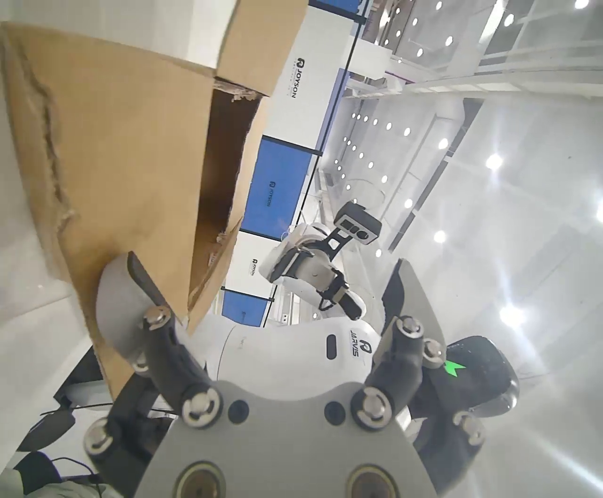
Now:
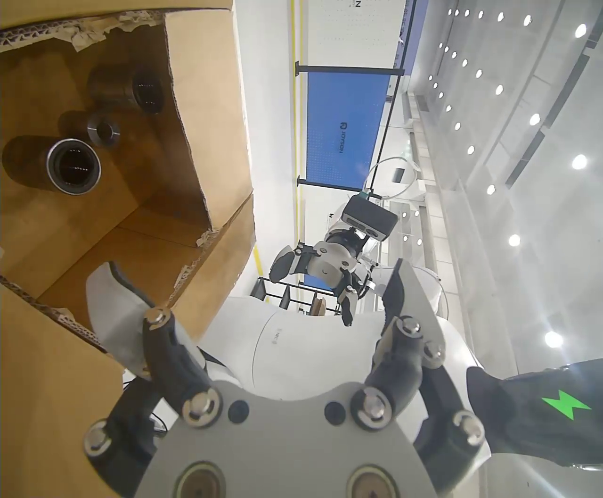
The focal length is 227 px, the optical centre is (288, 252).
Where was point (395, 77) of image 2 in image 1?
[315, 156]
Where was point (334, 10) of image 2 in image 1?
[274, 94]
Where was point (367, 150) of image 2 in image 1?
[289, 209]
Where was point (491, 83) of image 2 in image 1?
[379, 173]
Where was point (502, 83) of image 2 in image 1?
[387, 174]
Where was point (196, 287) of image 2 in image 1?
[217, 272]
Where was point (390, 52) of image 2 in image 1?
[313, 136]
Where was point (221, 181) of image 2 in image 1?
[238, 198]
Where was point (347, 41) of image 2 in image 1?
[282, 120]
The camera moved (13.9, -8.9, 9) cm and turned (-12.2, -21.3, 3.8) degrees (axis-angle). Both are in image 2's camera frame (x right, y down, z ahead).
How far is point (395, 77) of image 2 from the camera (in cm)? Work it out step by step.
Match in image 1: (315, 156)
Lens distortion: too large to triangulate
Depth ≈ 214.5 cm
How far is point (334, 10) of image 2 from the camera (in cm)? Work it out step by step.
Match in image 1: (274, 94)
Lens distortion: too large to triangulate
Depth ≈ 187.7 cm
